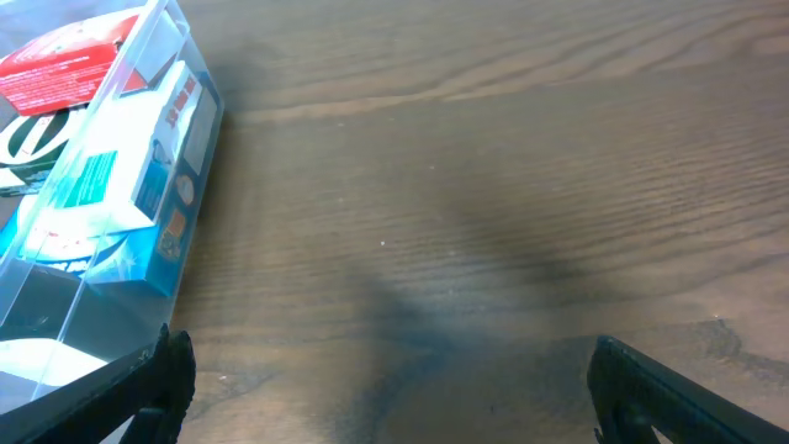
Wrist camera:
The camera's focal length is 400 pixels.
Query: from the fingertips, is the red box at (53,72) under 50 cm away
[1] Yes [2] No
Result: 1
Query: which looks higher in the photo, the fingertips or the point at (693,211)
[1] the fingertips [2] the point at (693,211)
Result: 2
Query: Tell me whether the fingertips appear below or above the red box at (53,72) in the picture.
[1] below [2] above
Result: 1
